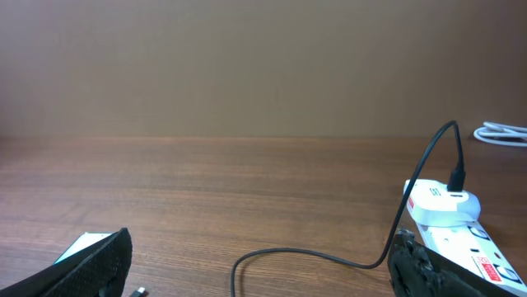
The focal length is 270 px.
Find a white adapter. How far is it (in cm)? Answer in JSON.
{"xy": [440, 207], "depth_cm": 30.0}
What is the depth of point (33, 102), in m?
0.735
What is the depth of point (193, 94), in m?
0.639
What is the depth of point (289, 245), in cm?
33.5
